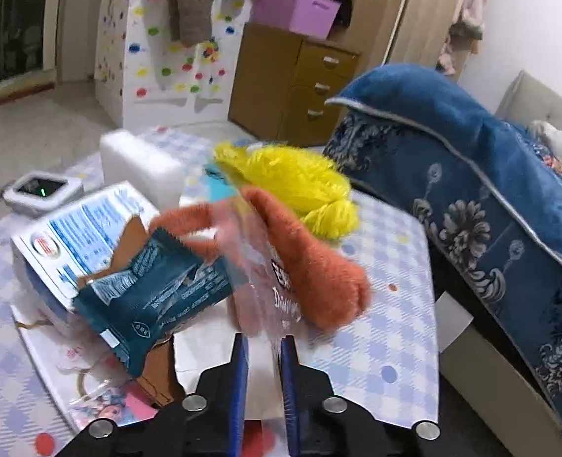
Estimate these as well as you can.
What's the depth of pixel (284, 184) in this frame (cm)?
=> 29.8 centimetres
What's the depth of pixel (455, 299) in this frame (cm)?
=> 48.9 centimetres
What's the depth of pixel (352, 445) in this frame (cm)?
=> 5.6 centimetres
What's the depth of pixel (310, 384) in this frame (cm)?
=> 8.5 centimetres
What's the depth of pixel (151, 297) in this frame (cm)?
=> 12.8 centimetres
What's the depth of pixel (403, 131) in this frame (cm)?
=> 47.8 centimetres
